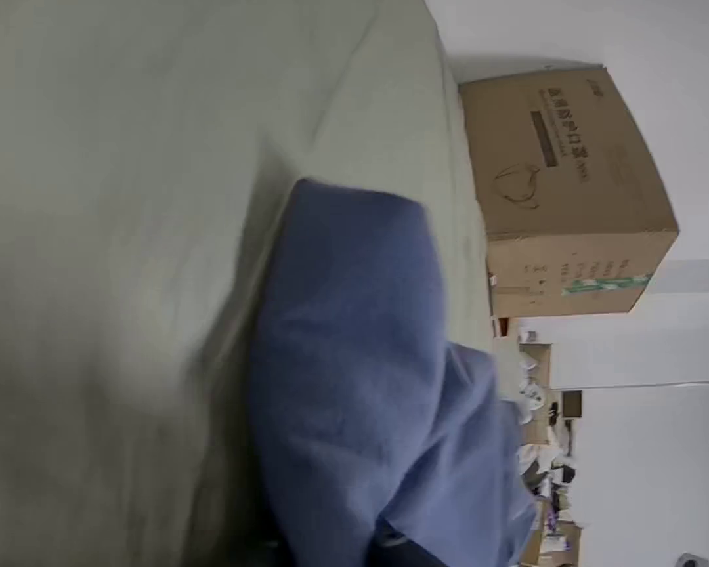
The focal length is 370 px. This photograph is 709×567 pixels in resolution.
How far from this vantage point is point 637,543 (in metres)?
2.072

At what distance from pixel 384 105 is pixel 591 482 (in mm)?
3594

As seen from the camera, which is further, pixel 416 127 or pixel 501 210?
pixel 501 210

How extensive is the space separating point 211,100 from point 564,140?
1.031m

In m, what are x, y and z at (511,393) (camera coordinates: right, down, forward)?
(0.383, 0.251, 0.828)

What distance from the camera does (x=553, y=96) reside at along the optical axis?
3.045 feet

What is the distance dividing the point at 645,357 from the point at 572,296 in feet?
8.039

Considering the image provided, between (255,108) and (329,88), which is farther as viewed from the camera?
(329,88)

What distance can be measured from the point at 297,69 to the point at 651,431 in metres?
3.782

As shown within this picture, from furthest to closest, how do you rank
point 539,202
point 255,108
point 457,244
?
point 539,202, point 457,244, point 255,108

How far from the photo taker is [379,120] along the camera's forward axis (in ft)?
0.648

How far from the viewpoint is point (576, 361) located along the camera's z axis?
108.00 inches

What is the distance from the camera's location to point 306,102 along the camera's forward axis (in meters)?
0.125

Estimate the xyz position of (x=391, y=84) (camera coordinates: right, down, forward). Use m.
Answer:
(0.026, -0.138, 0.238)

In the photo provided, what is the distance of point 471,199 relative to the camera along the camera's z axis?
0.677 metres

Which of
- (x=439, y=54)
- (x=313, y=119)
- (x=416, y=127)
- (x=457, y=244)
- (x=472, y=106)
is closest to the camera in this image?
(x=313, y=119)

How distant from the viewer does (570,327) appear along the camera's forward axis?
103.92 inches

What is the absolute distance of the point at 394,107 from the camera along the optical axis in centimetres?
23.2

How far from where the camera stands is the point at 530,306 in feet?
3.712

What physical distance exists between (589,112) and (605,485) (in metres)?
3.123

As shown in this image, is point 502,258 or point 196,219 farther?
point 502,258

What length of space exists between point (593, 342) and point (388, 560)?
11.040ft

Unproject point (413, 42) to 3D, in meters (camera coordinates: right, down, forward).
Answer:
(0.067, -0.272, 0.367)
